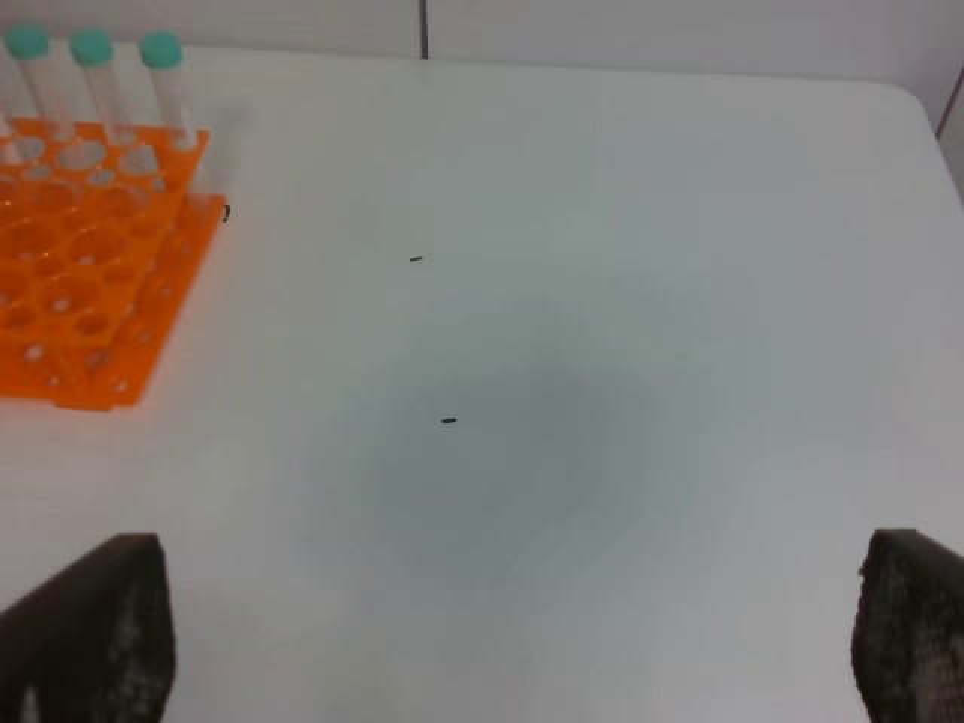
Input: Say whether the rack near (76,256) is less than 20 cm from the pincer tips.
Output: No.
